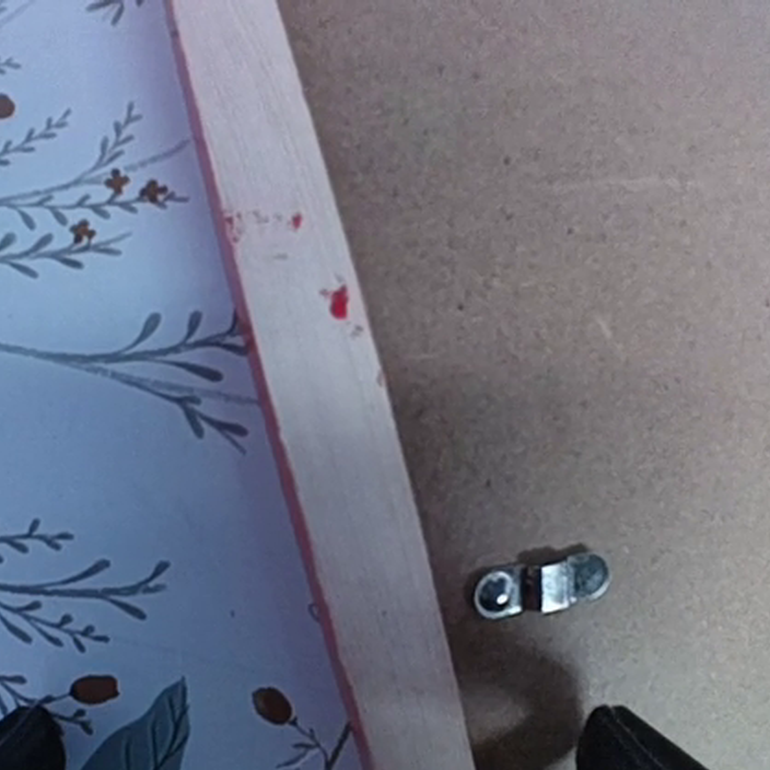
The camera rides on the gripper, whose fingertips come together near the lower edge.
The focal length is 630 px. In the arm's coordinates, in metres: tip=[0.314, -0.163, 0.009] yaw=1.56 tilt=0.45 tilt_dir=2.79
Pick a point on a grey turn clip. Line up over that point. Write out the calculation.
Grey turn clip: at (511, 590)
Spot straight below the gripper: (313, 726)
Gap right in the image ≈ 0.033 m
Gap up in the image ≈ 0.025 m
Image right, in the arm's axes = (cos(yaw), sin(yaw)) = (cos(1.56), sin(1.56)) = (0.011, 1.000)
Image up, in the arm's axes = (-sin(yaw), cos(yaw)) = (-1.000, 0.011)
Move = gap right × image right + gap up × image up = 0.033 × (0.011, 1.000) + 0.025 × (-1.000, 0.011) = (-0.025, 0.033) m
Goal = tip + move = (0.314, -0.163) + (-0.025, 0.033) = (0.289, -0.130) m
Distance to move = √((-0.025)² + 0.033²) = 0.041 m
Lined up to begin with (within 0.02 m)? 0.041 ≥ 0.02, so no
